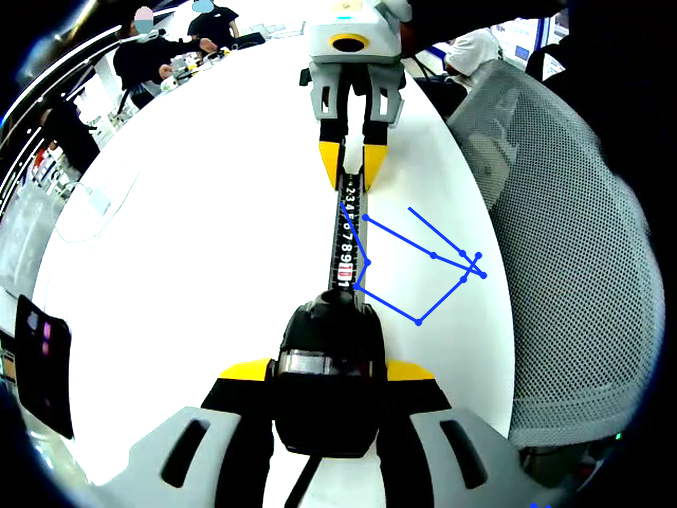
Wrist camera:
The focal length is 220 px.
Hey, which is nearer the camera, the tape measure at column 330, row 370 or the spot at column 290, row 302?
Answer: the tape measure at column 330, row 370
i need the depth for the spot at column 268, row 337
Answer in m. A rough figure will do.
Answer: 0.16 m
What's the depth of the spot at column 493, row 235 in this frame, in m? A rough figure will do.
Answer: 0.19 m
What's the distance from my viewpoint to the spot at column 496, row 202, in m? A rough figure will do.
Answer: 0.22 m
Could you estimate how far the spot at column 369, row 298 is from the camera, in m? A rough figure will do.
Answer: 0.17 m
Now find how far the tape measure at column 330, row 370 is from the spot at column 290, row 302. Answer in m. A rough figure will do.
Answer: 0.11 m
